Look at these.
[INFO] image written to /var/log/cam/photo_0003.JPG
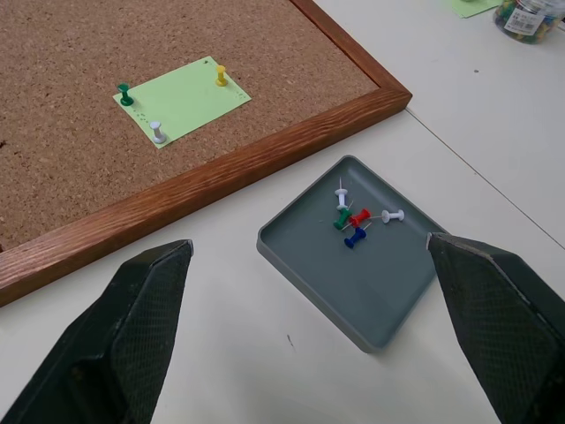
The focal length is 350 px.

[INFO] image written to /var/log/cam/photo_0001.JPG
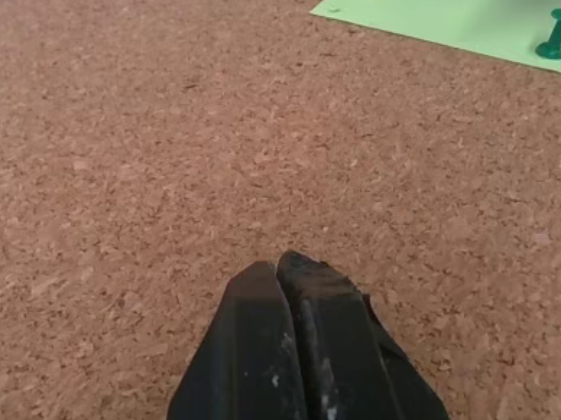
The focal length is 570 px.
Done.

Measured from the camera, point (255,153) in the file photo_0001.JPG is 13.6 centimeters away.
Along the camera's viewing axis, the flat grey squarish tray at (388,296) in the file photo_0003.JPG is 19.6 centimeters out.
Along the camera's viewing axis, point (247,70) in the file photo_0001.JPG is 16.1 centimeters out.
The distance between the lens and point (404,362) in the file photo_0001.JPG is 7.4 centimeters.
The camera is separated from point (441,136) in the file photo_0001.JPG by 14.1 centimeters.
